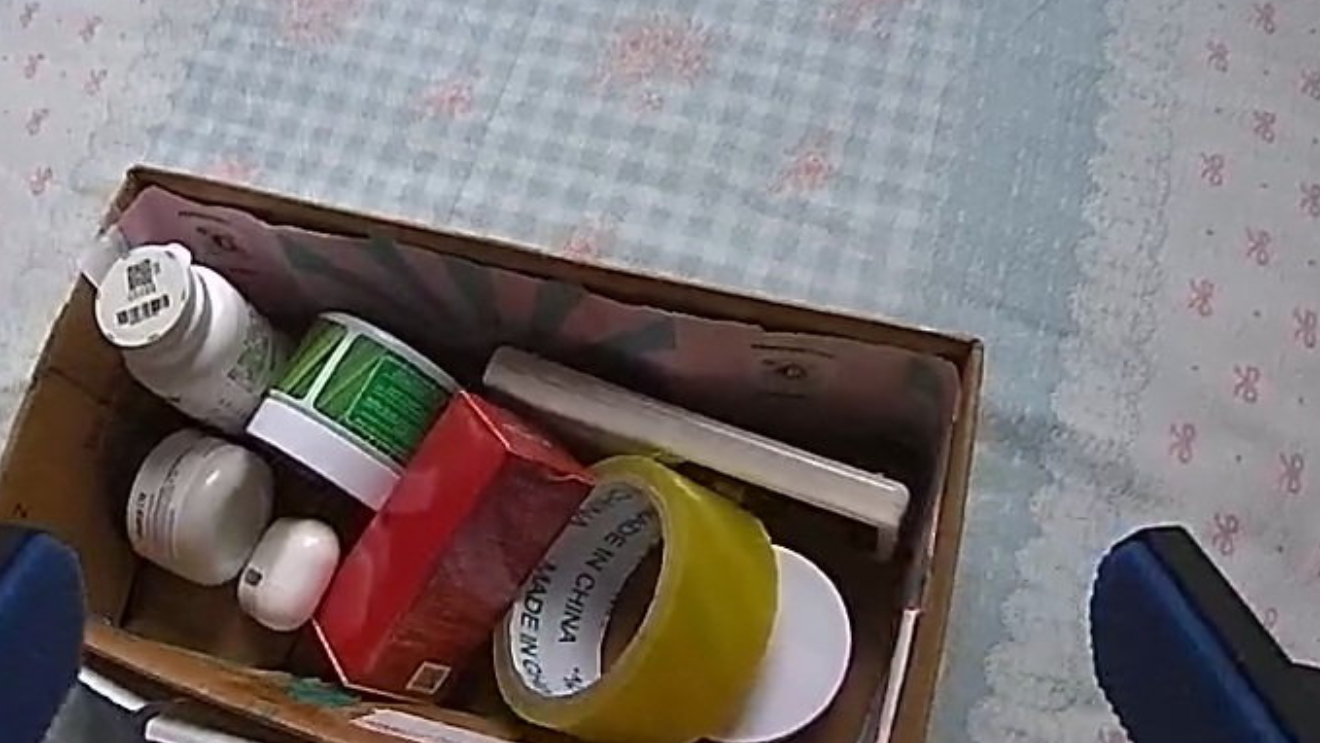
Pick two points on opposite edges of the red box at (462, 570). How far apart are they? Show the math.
Physical span ≈ 5.5 cm
Edge pixels: (377, 514), (510, 602)
Span in pixels = sqrt((510 - 377)^2 + (602 - 514)^2) = 159 px
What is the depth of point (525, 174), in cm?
51.6
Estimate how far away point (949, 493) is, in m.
0.331
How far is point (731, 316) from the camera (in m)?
0.376
